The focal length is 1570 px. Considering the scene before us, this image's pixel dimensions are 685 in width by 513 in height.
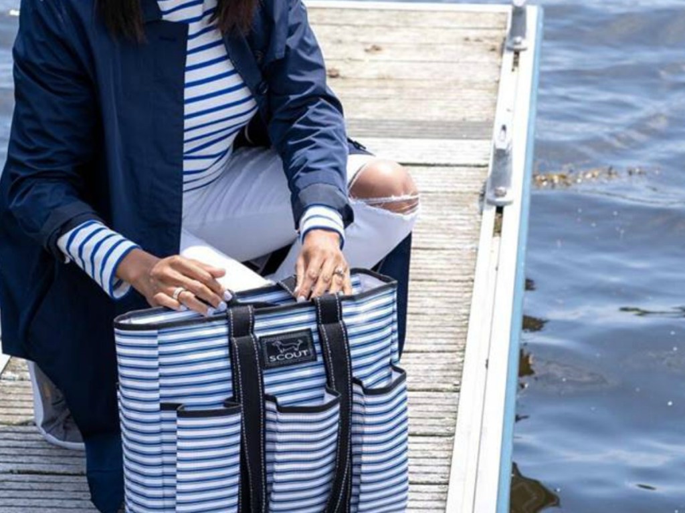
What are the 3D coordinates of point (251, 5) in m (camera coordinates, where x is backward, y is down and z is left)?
(-3.03, -0.49, 0.18)

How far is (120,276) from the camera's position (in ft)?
9.36

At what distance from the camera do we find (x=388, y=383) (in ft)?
9.11

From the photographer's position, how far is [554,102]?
7.54m

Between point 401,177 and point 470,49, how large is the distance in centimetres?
290

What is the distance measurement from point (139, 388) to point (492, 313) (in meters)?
1.52

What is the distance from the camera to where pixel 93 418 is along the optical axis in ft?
10.3

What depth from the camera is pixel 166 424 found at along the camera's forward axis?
2643 mm

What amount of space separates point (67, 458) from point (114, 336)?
0.45 metres

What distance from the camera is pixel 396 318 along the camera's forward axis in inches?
112

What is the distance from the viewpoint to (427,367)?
12.4ft

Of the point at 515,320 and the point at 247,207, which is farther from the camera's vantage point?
the point at 515,320

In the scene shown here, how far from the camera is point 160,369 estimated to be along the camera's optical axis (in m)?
2.61

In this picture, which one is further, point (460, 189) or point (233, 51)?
point (460, 189)

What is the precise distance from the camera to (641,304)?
568 centimetres

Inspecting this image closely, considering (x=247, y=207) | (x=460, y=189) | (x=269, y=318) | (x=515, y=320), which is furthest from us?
(x=460, y=189)

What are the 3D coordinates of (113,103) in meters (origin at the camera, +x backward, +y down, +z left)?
(-2.95, -0.29, 0.43)

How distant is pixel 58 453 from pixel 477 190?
1.86 m

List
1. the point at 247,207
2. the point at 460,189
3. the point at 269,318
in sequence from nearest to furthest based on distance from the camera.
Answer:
the point at 269,318
the point at 247,207
the point at 460,189

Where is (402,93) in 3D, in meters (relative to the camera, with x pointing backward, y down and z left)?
(-5.70, -0.59, -0.22)

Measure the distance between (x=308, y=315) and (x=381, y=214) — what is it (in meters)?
0.57

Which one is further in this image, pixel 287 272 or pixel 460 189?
pixel 460 189

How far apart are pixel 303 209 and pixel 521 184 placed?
1.83m
